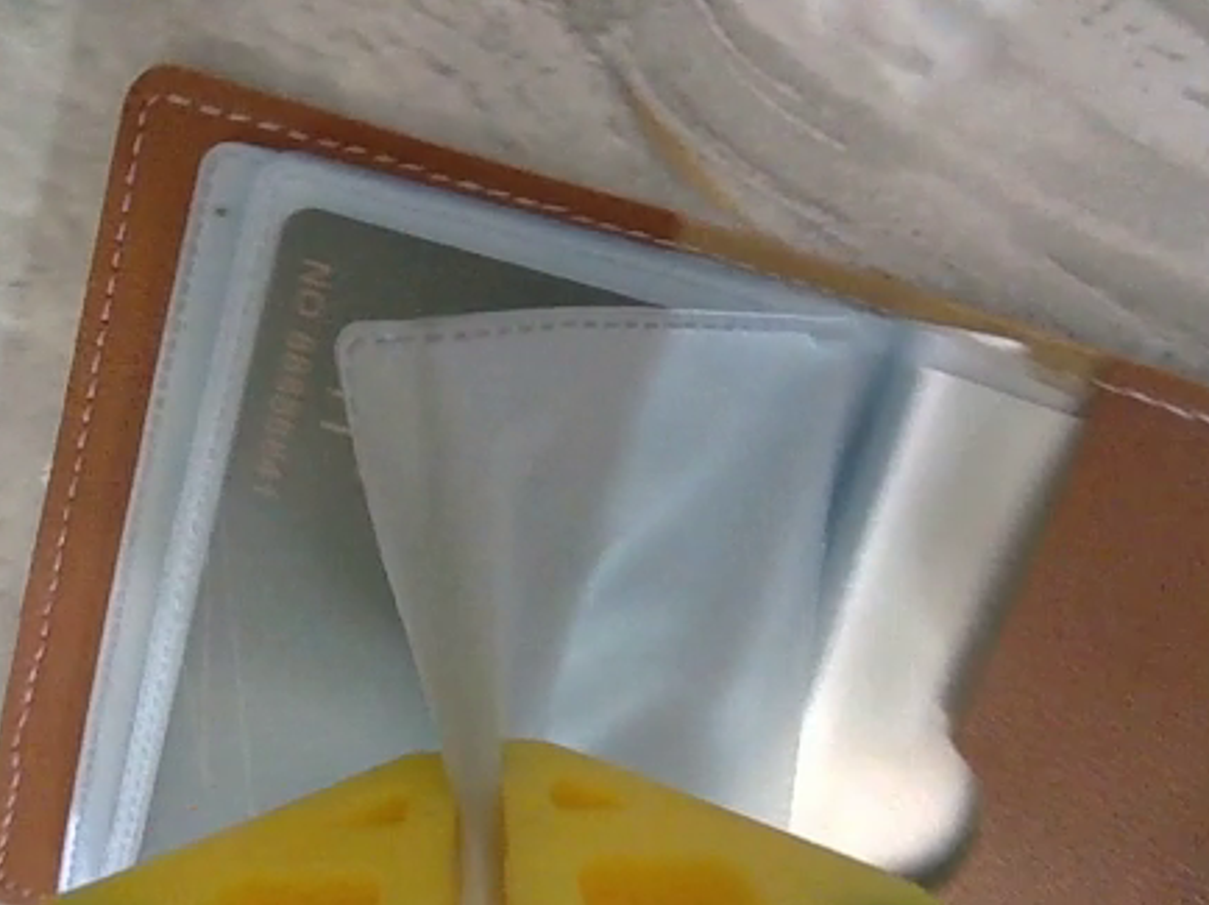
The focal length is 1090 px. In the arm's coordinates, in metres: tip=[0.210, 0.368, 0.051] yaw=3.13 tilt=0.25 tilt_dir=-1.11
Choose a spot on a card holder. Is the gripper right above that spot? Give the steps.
Card holder: pixel (90, 558)
Where the gripper would land: (504, 669)
Error right in the image ≈ -0.049 m
Error up in the image ≈ 0.008 m
Image right, in the arm's axes = (cos(yaw), sin(yaw)) = (cos(3.13), sin(3.13)) = (-1.000, 0.012)
Image up, in the arm's axes = (-sin(yaw), cos(yaw)) = (-0.012, -1.000)
Move = error right · image right + error up · image up = -0.049 · (-1.000, 0.012) + 0.008 · (-0.012, -1.000) = (0.049, -0.009) m
Goal = tip + move = (0.210, 0.368) + (0.049, -0.009) = (0.259, 0.359) m
Length of the move = √(0.049² + (-0.009)²) = 0.050 m
Lined up (within 0.02 m)? 0.050 ≥ 0.02, so no
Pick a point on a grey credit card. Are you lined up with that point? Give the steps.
Grey credit card: pixel (257, 558)
Where the gripper would land: (504, 669)
Error right in the image ≈ -0.029 m
Error up in the image ≈ 0.010 m
Image right, in the arm's axes = (cos(yaw), sin(yaw)) = (cos(3.13), sin(3.13)) = (-1.000, 0.012)
Image up, in the arm's axes = (-sin(yaw), cos(yaw)) = (-0.012, -1.000)
Move = error right · image right + error up · image up = -0.029 · (-1.000, 0.012) + 0.010 · (-0.012, -1.000) = (0.029, -0.010) m
Goal = tip + move = (0.210, 0.368) + (0.029, -0.010) = (0.239, 0.358) m
Length of the move = √(0.029² + (-0.010)²) = 0.031 m
Lined up (within 0.02 m)? 0.031 ≥ 0.02, so no
